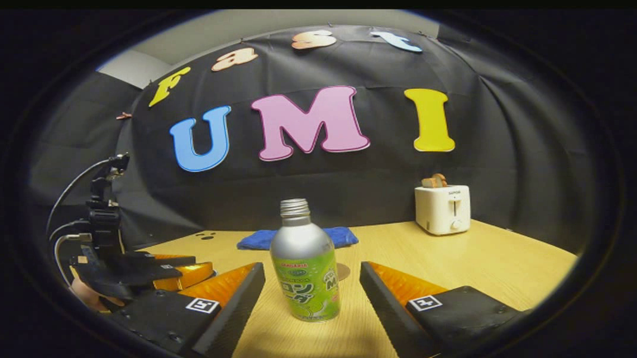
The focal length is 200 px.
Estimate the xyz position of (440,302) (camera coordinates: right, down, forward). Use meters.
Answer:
(0.065, 0.070, 0.062)

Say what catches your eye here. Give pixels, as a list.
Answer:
- water bottle (304,268)

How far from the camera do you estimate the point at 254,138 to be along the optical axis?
62.3cm

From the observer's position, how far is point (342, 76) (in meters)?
0.58

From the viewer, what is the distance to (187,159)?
622mm

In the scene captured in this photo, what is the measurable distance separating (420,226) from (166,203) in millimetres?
1061

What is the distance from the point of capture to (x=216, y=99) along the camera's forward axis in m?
0.62

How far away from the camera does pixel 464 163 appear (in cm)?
57.4

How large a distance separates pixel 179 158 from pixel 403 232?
889 mm

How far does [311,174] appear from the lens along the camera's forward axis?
632mm

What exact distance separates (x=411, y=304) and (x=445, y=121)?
0.73 m

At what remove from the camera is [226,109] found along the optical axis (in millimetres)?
615

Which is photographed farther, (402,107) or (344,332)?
(402,107)

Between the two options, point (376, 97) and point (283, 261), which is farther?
point (376, 97)

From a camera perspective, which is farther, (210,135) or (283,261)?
(210,135)

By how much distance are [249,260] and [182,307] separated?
16.04 inches

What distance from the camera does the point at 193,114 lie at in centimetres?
62.0

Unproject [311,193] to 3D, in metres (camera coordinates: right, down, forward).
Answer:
(-0.022, 0.055, 0.642)
